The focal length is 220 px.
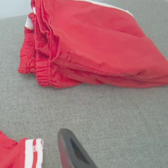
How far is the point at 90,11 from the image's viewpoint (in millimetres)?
306

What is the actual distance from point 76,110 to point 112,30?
0.109 metres

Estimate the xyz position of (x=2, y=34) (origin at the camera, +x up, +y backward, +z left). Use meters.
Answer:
(0.083, -0.341, 0.131)

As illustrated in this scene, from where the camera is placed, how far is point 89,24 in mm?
290

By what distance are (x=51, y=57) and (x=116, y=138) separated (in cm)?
10.3

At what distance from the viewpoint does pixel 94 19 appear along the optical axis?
0.301 metres

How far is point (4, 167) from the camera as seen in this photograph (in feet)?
0.506

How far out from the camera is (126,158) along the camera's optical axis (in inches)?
8.10

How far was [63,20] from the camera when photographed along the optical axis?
268 mm

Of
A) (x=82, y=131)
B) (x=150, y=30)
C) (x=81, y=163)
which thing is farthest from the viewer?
(x=150, y=30)

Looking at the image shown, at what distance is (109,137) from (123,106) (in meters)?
0.042

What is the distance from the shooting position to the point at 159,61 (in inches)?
10.39

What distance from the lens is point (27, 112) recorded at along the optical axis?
22.5 centimetres

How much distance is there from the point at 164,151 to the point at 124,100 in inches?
2.54

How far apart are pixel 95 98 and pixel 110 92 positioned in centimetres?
1.9

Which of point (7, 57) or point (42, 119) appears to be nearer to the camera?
point (42, 119)

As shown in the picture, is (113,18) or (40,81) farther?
(113,18)

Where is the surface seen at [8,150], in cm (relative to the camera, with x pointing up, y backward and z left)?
(-5.9, -17.9, 6.6)

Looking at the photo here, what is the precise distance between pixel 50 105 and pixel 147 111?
3.95 inches

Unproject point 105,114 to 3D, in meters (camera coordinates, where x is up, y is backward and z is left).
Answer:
(-0.032, -0.236, -0.022)

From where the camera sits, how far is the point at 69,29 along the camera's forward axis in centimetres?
25.3

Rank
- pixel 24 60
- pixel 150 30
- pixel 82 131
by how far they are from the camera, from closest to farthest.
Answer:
pixel 82 131 → pixel 24 60 → pixel 150 30

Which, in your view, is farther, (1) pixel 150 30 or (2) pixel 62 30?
(1) pixel 150 30
